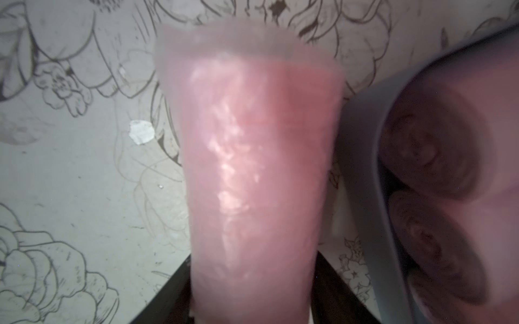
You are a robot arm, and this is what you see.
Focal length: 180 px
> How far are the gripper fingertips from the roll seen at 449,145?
3.5 inches.
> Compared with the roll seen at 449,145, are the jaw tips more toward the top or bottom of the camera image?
Bottom.
